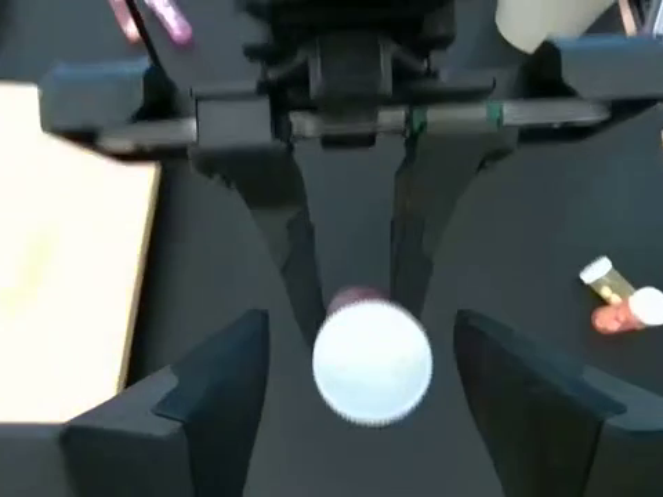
<question>What's nearer the camera in this picture, point (260, 290) or point (518, 89)?</question>
<answer>point (518, 89)</answer>
<question>What's nearer the camera in this picture, point (582, 207) or point (7, 199)?</question>
<answer>point (7, 199)</answer>
<question>What's nearer the camera in this picture, point (609, 349) or point (520, 80)?</question>
<answer>point (520, 80)</answer>
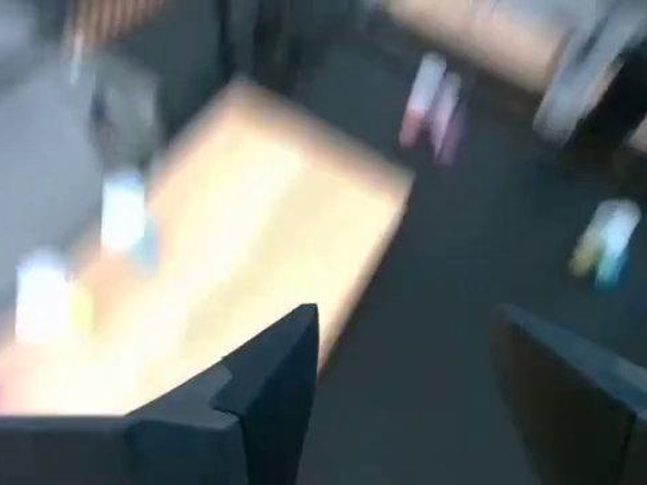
<question>What's nearer the camera in this picture, point (514, 429) or point (556, 171)?</question>
<answer>point (514, 429)</answer>
<question>What's nearer the camera in this picture, point (201, 364) or point (379, 282)?</question>
<answer>point (201, 364)</answer>
